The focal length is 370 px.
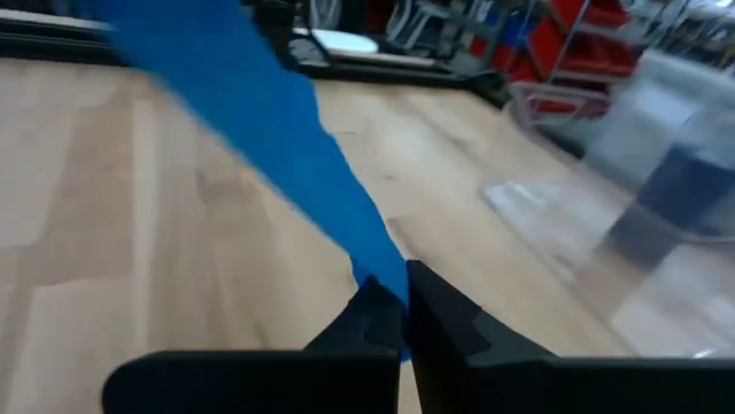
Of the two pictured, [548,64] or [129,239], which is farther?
[548,64]

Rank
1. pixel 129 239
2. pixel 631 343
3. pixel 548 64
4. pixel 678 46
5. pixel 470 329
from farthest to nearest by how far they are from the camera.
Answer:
pixel 678 46
pixel 548 64
pixel 631 343
pixel 129 239
pixel 470 329

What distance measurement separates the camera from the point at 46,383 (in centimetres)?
15.8

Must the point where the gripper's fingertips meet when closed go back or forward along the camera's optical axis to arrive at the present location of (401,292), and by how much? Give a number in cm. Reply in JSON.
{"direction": "back", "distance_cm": 2.6}

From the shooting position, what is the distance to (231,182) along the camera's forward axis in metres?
0.303

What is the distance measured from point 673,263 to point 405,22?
3.394m

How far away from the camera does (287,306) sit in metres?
0.219

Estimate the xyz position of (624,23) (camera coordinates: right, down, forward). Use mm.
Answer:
(1884, -1371, 2733)

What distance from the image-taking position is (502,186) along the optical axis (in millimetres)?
402

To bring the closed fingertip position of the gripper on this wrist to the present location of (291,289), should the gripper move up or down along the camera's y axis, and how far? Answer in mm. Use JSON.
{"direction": "down", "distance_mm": 31}

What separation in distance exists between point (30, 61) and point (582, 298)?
1.904 feet

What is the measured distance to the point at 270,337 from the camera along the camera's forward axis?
0.656 feet

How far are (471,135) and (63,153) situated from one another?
441mm

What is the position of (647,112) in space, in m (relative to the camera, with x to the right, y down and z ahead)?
(0.238, -0.083, 0.316)

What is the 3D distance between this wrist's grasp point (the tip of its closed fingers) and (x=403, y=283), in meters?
0.021

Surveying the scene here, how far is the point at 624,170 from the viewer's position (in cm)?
36.7

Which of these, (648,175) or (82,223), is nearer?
(82,223)

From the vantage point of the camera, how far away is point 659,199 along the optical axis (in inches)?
12.75

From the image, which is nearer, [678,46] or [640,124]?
[640,124]

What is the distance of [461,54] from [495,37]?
404 mm

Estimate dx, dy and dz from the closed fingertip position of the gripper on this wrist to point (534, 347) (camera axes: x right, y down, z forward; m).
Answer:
(0.017, 0.005, -0.048)

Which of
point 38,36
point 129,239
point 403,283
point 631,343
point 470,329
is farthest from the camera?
point 38,36

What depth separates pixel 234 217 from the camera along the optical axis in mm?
269

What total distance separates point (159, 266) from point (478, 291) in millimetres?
210

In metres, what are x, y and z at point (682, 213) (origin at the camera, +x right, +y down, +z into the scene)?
(0.263, 0.004, 0.310)

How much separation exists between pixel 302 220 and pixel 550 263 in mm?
209

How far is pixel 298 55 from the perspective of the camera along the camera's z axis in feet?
1.783
